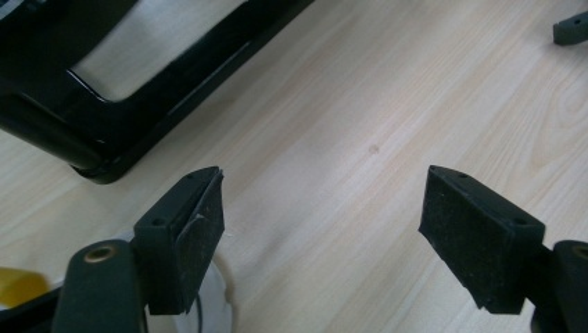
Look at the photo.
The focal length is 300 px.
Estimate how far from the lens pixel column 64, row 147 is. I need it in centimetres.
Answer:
Approx. 14.0 cm.
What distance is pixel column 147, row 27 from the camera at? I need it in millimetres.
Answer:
Approx. 207 mm.
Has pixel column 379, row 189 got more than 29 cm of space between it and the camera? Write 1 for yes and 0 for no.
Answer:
0
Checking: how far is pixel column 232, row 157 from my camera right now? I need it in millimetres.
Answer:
Approx. 180 mm.
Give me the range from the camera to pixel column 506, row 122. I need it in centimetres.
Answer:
Approx. 19.3 cm.
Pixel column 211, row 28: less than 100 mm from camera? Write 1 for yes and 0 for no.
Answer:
0
